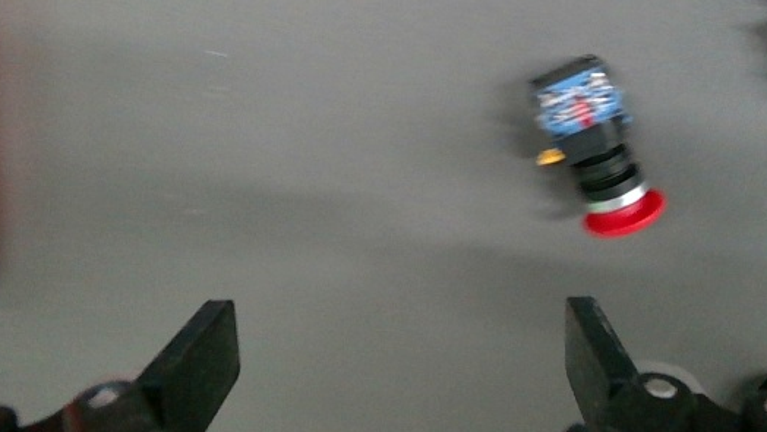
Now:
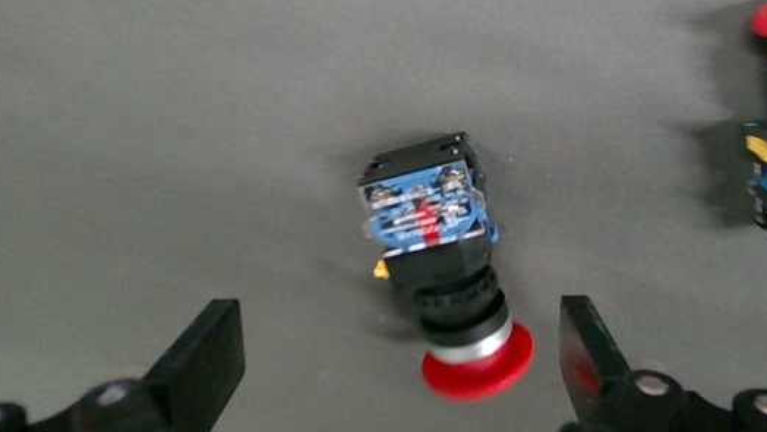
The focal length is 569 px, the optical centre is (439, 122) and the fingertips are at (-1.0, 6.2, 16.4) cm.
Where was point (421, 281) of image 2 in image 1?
[581, 155]
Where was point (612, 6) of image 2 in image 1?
out of view
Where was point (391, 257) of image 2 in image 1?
[558, 140]
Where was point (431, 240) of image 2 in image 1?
[586, 124]
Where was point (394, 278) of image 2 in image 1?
[563, 153]
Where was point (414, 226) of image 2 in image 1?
[574, 115]
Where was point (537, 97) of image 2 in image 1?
[639, 20]
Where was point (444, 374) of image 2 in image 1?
[600, 221]
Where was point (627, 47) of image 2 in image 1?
out of view
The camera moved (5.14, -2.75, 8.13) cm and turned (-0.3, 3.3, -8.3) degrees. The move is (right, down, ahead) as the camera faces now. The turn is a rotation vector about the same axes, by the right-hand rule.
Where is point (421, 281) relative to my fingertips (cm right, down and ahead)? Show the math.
Match in image 1: (581, 155)
Lens distortion: small
Corrected for the turn = (581, 155) rotated by (0.3, -3.3, 8.3) degrees = (541, 169)
Parallax in x = 541 - 421 = 120 px
Pixels from centre = 541 - 439 = 102 px
Depth = (focal length * move right - pixels from centre * move ahead) / parallax = (569 * 5.14 - 102 * 8.13) / 120 = (2924.66 - 829.26) / 120 = 2095.4 / 120 = 17.5 cm
Right of the camera = (x - centre x) * depth / focal length = (421 - 439) * 17.5 / 569 = -0.6 cm
Down from the camera = (y - centre y) * depth / focal length = (281 - 122) * 17.5 / 569 = 4.9 cm
Offset = (right, down, depth) - fingertips = (-0.6, 4.9, 17.5) - (-1.0, 6.2, 16.4) = (0.4, -1.3, 1.1) cm
Between the fingers? maybe
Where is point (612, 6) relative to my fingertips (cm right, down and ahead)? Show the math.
Match in image 1: out of view, so can't triangulate
Depth by eye ~ 17.8 cm
Right of the camera = (x - centre x) * depth / focal length = (612 - 439) * 17.8 / 569 = 5.4 cm
Down from the camera = (y - centre y) * depth / focal length = (6 - 122) * 17.8 / 569 = -3.6 cm
Offset = (right, down, depth) - fingertips = (5.4, -3.6, 17.8) - (-1.0, 6.2, 16.4) = (6.4, -9.8, 1.4) cm
Between the fingers? no
